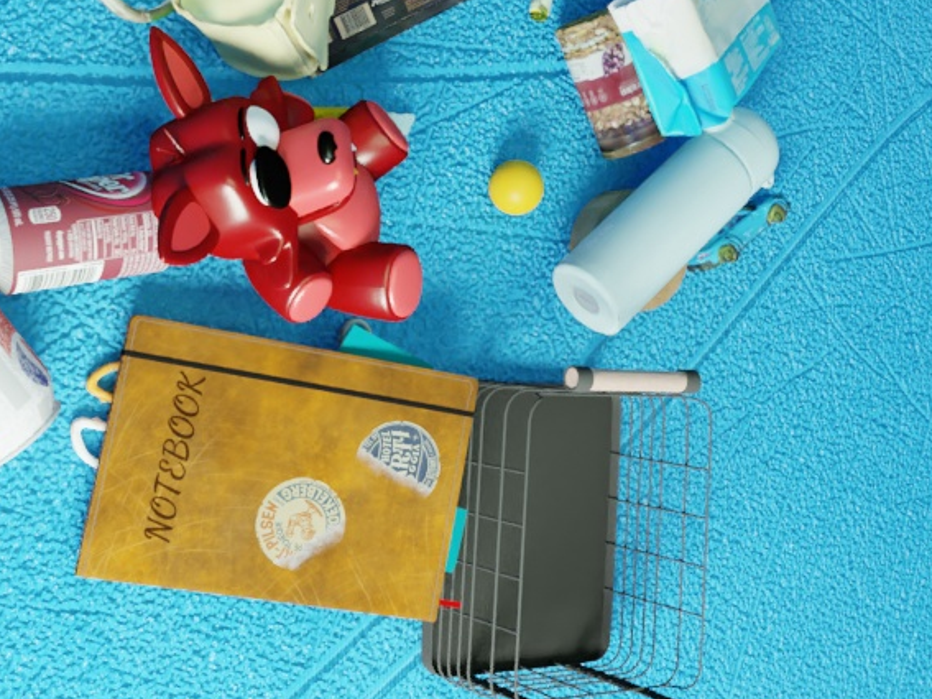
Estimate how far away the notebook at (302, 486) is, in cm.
97.1
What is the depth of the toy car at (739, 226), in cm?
120.1
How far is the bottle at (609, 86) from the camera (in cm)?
113.6
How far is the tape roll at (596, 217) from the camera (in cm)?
115.5
